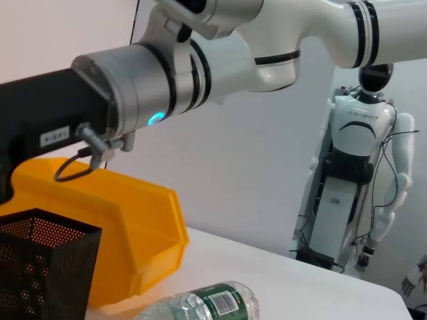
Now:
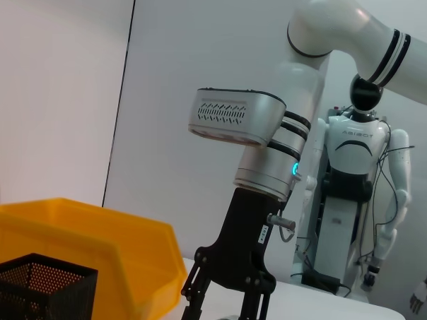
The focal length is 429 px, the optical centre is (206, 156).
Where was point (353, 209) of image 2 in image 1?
[352, 190]
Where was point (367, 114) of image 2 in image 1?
[375, 95]
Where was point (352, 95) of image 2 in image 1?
[361, 76]
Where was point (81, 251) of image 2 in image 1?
[85, 210]
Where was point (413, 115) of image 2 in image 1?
[421, 99]
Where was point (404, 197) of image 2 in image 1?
[404, 181]
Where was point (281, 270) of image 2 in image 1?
[280, 245]
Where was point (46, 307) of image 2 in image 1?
[49, 260]
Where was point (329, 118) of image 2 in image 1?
[335, 97]
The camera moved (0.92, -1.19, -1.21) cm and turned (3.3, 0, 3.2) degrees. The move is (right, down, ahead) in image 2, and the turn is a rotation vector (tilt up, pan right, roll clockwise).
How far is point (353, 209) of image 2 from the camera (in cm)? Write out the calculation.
Same point in image 1: (352, 190)
Lens distortion: small
With the camera's turn undone = (352, 190) rotated by (-3.3, 0, -3.2) degrees = (355, 207)
Parallax in x = 355 - 353 = 2 px, too small to triangulate
Depth by eye ≈ 244.8 cm
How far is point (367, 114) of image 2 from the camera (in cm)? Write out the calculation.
Same point in image 1: (375, 95)
Lens distortion: small
With the camera's turn undone = (375, 95) rotated by (-3.3, 0, -3.2) degrees = (371, 111)
Parallax in x = 371 - 367 = 4 px, too small to triangulate
Depth by eye ≈ 222.6 cm
